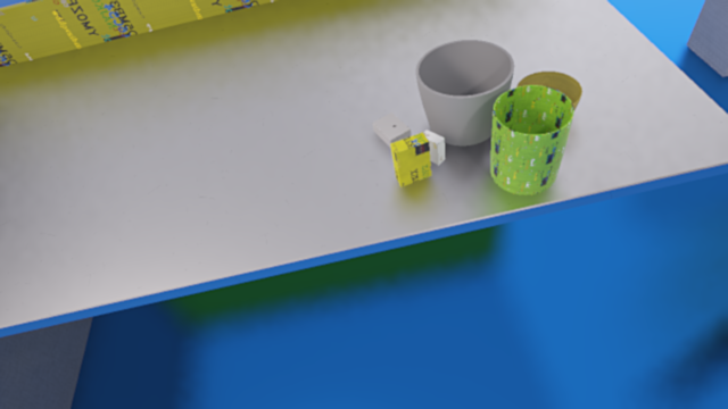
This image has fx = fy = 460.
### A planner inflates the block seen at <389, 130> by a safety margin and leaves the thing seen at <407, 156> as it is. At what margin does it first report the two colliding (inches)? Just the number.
2.8

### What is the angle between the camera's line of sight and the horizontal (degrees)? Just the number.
50

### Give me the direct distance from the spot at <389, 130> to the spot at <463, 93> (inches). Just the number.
6.7

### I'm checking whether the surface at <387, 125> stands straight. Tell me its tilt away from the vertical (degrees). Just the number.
90

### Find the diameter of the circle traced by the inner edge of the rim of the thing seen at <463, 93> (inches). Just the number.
6.1

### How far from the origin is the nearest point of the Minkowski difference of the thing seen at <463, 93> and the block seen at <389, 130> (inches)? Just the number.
1.4

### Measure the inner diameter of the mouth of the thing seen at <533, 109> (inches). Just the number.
4.3

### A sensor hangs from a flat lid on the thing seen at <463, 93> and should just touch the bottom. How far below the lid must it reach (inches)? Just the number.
4.7

